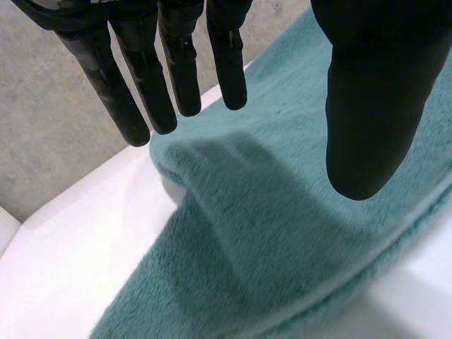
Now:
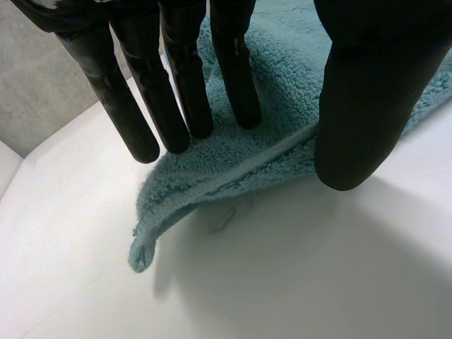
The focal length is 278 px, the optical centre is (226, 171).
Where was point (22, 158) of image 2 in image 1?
[21, 223]
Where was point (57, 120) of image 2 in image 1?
[58, 185]
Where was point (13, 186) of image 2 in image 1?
[4, 259]
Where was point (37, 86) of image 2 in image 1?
[42, 154]
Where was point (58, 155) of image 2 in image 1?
[51, 230]
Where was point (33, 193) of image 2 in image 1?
[19, 276]
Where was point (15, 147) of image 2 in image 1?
[14, 212]
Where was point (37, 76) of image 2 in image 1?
[42, 145]
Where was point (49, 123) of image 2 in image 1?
[49, 188]
